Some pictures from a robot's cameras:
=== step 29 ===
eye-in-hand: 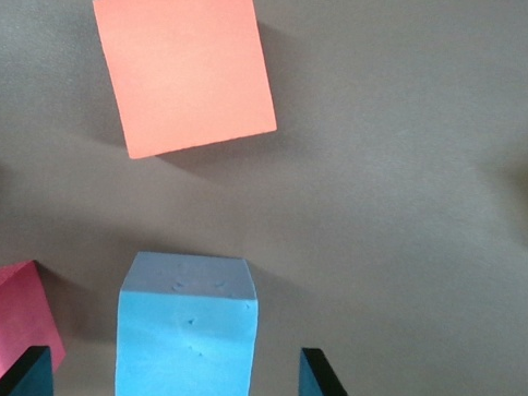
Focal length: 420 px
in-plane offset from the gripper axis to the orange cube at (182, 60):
right 0 inches, up 5 inches
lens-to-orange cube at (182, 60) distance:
6 inches
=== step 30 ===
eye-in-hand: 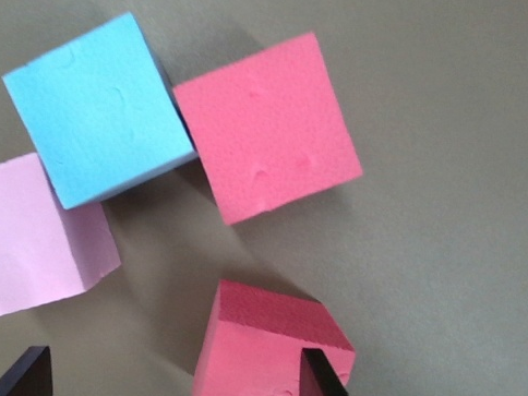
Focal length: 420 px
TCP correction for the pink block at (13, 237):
left 3 inches, up 2 inches
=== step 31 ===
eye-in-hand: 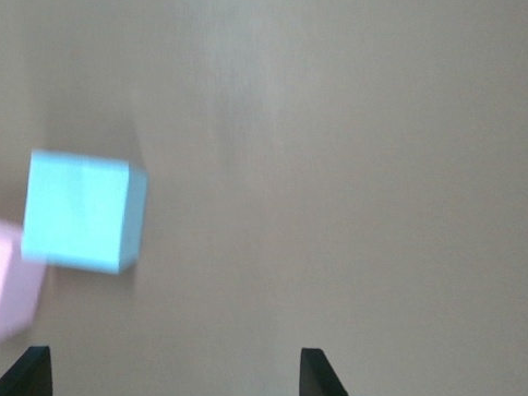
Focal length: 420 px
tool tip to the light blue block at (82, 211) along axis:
3 inches
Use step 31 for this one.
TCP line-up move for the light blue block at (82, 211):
left 2 inches, up 2 inches
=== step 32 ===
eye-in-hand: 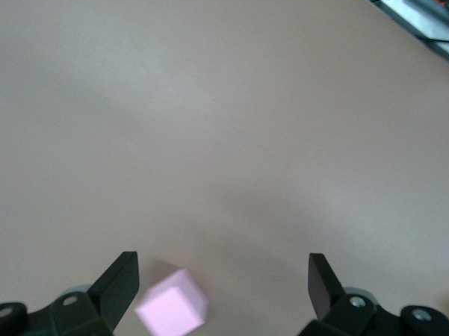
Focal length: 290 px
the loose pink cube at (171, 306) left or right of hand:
left
